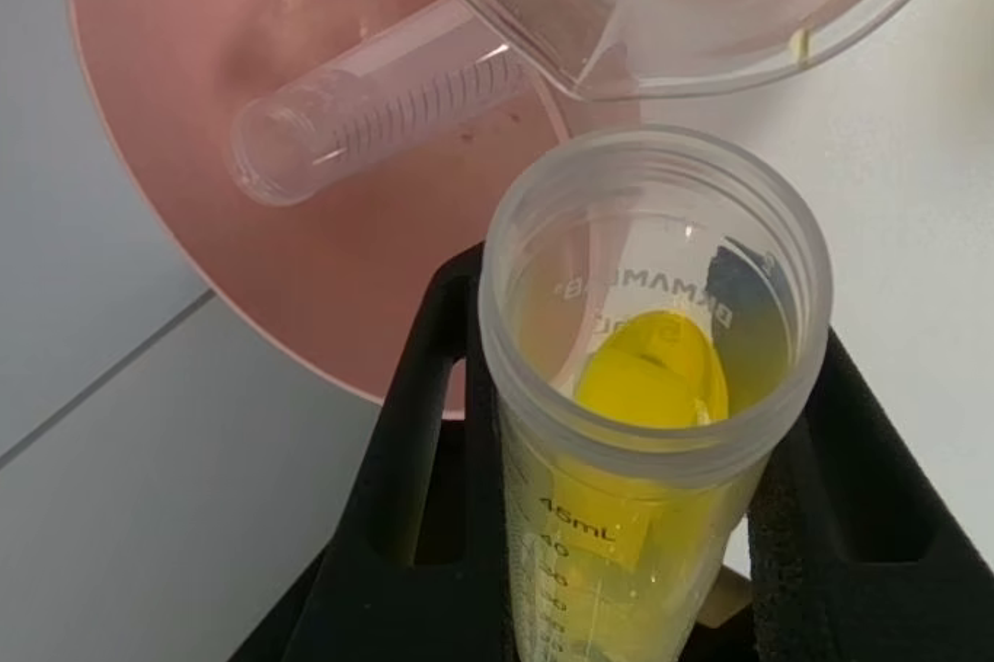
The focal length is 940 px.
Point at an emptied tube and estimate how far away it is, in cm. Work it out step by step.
Location: (432, 72)
Edges: (344, 55), (397, 152)
Span in pixels = sqrt((397 - 344)^2 + (152 - 55)^2) = 111 px
Real span: about 2.9 cm
Distance = focal length * real span / span in pixels = 940 * 2.9 / 111 = 24.6 cm
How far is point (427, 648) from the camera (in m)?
0.071
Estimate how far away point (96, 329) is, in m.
0.382
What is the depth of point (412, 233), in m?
0.286
